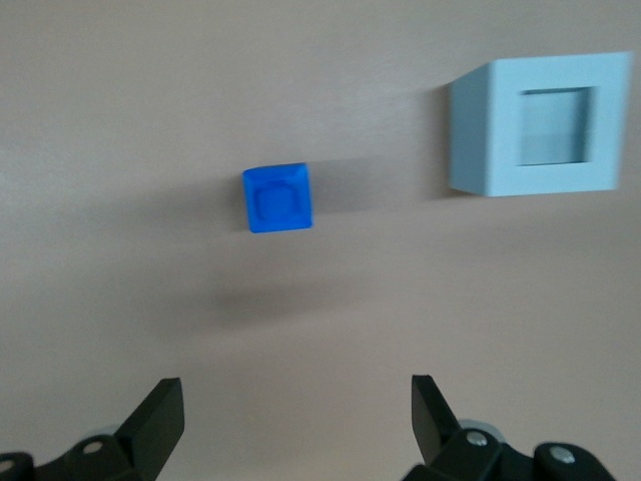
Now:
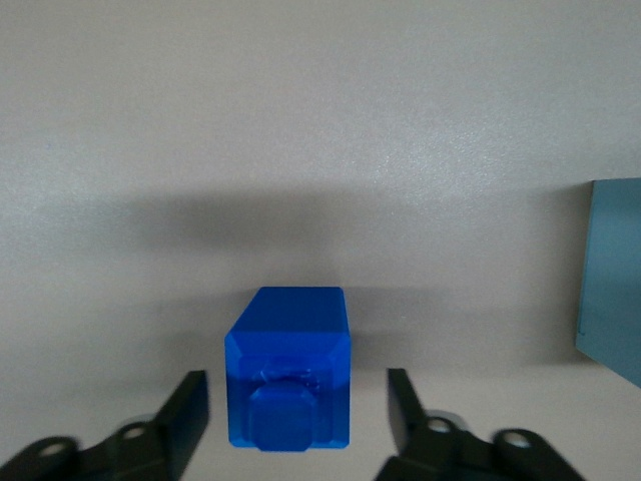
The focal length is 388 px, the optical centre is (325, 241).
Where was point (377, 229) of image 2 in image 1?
[322, 123]
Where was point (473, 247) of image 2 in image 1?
[381, 129]
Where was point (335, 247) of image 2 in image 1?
[297, 137]
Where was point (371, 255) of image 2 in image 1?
[320, 140]
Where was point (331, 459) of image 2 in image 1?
[309, 273]
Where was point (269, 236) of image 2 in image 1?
[256, 134]
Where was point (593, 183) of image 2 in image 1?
[450, 82]
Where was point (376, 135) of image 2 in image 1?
[315, 64]
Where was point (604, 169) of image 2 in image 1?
[456, 73]
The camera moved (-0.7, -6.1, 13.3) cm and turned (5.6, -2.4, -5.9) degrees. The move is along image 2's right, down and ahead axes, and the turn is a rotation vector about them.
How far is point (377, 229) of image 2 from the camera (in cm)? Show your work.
Match in image 1: (322, 123)
Lens distortion: small
With the camera's turn undone = (322, 123) rotated by (-5.6, 2.4, 5.9) degrees = (348, 164)
Disparity in y = 164 − 229 = -65 px
Pixels from centre = 164 − 241 = -77 px
Depth = (focal length × move down − pixels from centre × move ahead) / disparity = (388 × (-6.1) − (-77) × 13.3) / (-65) = (-2366.8 − (-1024.1)) / (-65) = -1342.7 / (-65) = 20.7 cm
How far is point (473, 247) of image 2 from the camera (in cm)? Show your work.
Match in image 1: (381, 129)
Lens distortion: small
With the camera's turn undone = (381, 129) rotated by (-5.6, 2.4, 5.9) degrees = (405, 175)
Disparity in y = 175 − 247 = -72 px
Pixels from centre = 175 − 241 = -66 px
Depth = (focal length × move down − pixels from centre × move ahead) / disparity = (388 × (-6.1) − (-66) × 13.3) / (-72) = (-2366.8 − (-877.8)) / (-72) = -1489 / (-72) = 20.7 cm
